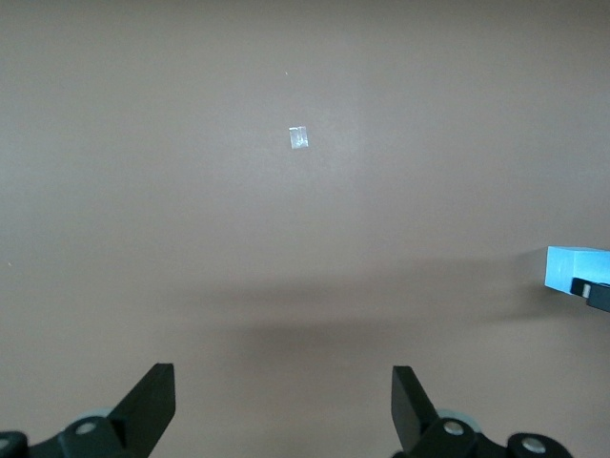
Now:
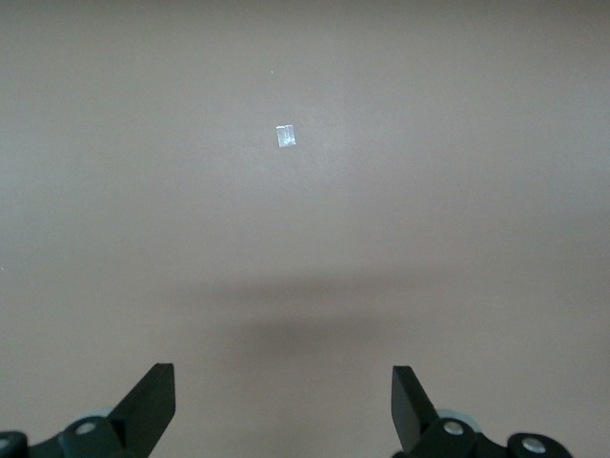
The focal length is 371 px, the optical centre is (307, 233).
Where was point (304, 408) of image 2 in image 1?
[310, 413]
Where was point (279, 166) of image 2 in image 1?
[291, 167]
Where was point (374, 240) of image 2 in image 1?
[384, 244]
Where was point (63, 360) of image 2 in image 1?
[67, 358]
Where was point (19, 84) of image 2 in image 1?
[32, 79]
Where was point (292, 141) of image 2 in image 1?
[304, 143]
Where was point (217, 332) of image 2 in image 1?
[224, 333]
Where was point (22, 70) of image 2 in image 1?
[36, 65]
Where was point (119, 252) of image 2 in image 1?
[127, 250]
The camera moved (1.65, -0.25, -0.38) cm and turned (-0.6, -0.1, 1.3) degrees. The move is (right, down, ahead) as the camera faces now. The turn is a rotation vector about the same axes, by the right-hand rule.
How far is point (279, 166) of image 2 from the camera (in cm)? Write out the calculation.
Match in image 1: (291, 167)
Lens distortion: small
With the camera's turn undone = (291, 167) rotated by (0.6, 0.1, -1.3) degrees = (290, 163)
Shift in x = 290 - 279 = 11 px
Pixels from centre = 290 - 307 = -17 px
Depth = (focal length · move right - pixels from centre · move ahead) / shift = (371 · 1.65 - (-17) · (-0.38)) / 11 = (612.15 - 6.46) / 11 = 605.69 / 11 = 55.1 cm
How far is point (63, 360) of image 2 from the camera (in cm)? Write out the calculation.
Match in image 1: (67, 358)
Lens distortion: small
With the camera's turn undone = (67, 358) rotated by (0.6, 0.1, -1.3) degrees = (72, 359)
Shift in x = 72 - 63 = 9 px, too small to triangulate
Depth ≈ 58.2 cm
